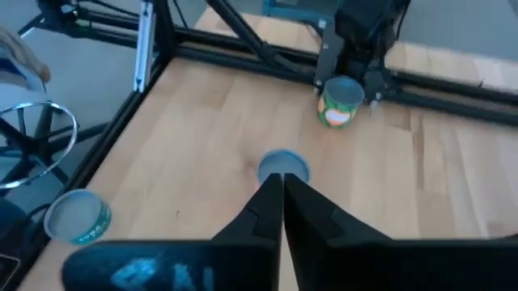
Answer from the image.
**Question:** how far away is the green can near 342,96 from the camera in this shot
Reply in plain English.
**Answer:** In this image, the depth of the green can near 342,96 is roughly 414 millimeters.

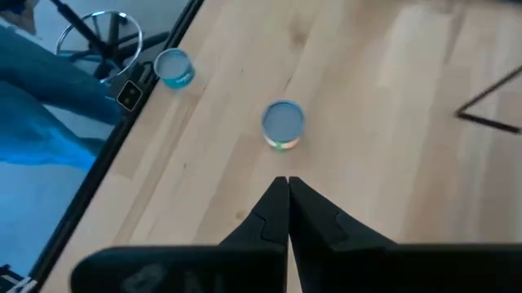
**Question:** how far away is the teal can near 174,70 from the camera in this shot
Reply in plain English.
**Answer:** In this image, the depth of the teal can near 174,70 is roughly 466 millimeters.

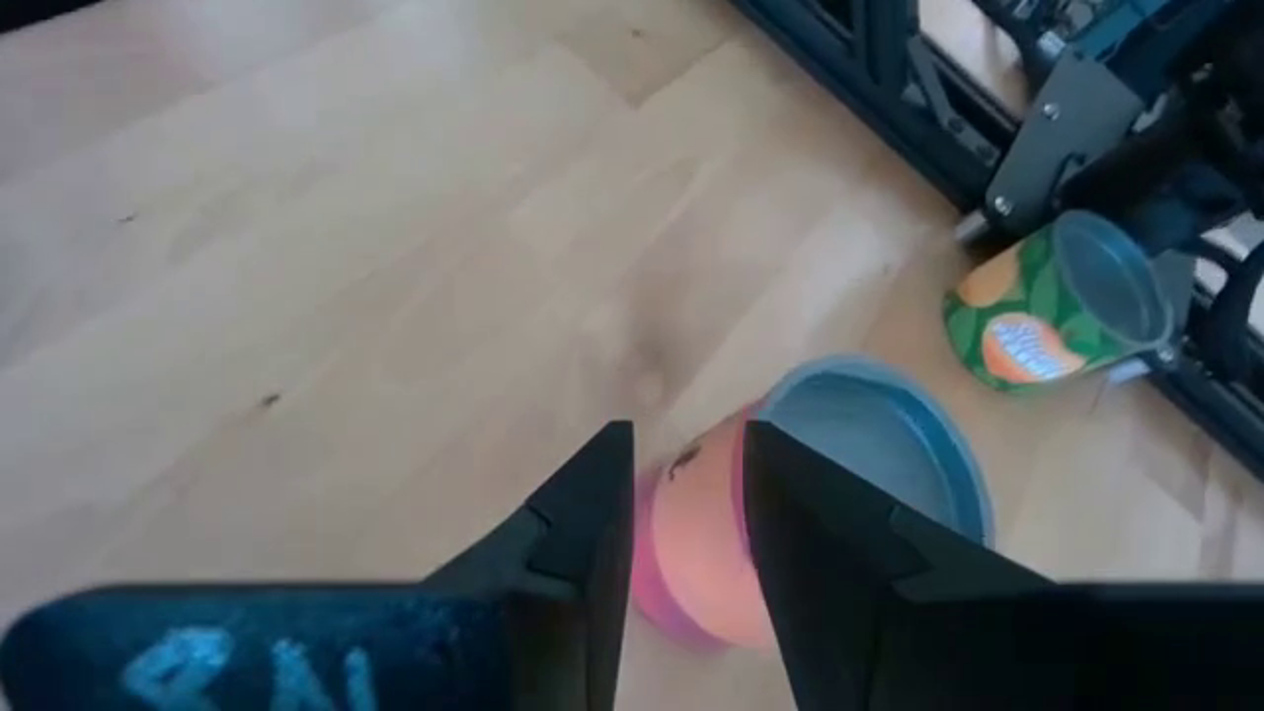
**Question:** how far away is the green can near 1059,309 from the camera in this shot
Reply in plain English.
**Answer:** In this image, the depth of the green can near 1059,309 is roughly 253 millimeters.

